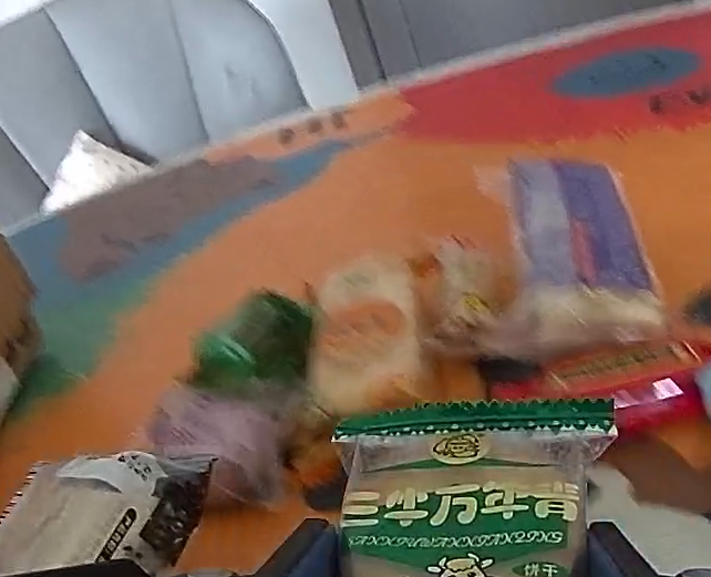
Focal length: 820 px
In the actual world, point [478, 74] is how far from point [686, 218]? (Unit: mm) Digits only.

291

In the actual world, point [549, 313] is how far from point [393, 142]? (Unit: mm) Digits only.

280

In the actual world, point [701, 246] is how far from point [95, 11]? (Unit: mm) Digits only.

947

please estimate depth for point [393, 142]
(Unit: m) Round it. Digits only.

0.50

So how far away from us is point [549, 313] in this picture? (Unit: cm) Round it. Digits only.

24

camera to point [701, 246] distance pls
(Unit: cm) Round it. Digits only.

29

